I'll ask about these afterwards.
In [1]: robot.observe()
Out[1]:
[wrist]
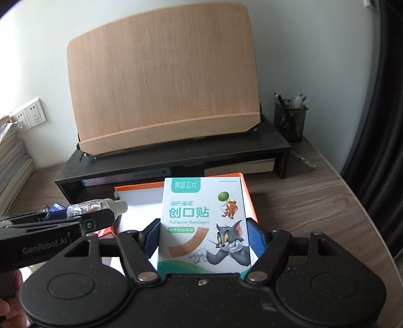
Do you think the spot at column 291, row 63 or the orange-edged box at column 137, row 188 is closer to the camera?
orange-edged box at column 137, row 188
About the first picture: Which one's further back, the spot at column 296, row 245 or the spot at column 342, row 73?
spot at column 342, row 73
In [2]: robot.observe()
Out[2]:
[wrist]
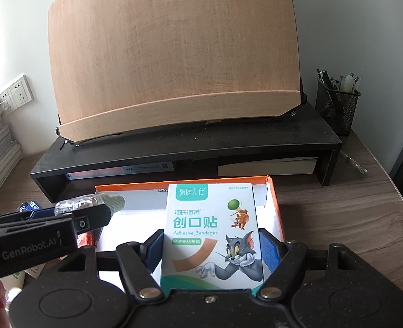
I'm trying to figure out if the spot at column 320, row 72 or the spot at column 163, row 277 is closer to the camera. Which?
spot at column 163, row 277
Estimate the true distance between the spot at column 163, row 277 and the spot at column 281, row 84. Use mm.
264
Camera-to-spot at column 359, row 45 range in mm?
297
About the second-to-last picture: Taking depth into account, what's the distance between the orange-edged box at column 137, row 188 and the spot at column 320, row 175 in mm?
375
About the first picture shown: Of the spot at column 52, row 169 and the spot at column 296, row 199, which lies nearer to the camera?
spot at column 296, row 199
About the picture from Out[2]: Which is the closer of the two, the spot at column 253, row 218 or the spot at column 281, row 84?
spot at column 253, row 218
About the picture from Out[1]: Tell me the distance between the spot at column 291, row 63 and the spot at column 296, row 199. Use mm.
369
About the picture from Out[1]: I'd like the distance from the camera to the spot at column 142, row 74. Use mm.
304
